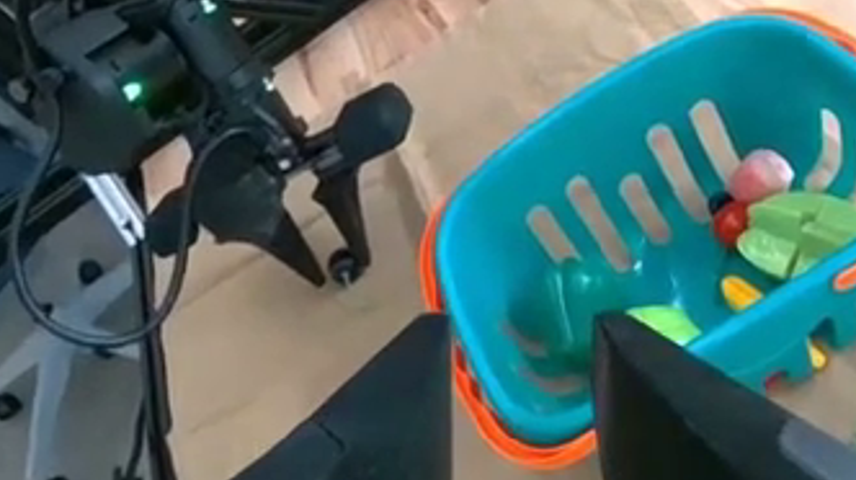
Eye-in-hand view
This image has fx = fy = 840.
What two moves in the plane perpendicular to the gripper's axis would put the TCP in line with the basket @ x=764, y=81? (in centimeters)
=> 15.0 to the right and 3.9 down
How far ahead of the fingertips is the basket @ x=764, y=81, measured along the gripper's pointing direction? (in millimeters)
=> 335
